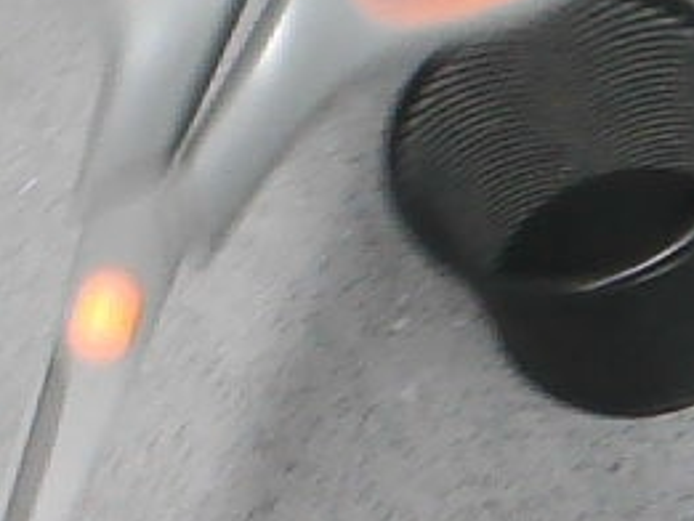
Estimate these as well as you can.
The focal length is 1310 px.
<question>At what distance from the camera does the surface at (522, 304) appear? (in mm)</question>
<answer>~324 millimeters</answer>
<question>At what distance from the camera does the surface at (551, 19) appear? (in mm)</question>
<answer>~350 millimeters</answer>
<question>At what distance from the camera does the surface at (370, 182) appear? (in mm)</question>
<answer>~459 millimeters</answer>
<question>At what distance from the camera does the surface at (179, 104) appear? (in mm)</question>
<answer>~191 millimeters</answer>
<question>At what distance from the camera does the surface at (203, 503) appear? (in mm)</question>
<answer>~425 millimeters</answer>
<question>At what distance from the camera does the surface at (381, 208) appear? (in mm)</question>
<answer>~453 millimeters</answer>
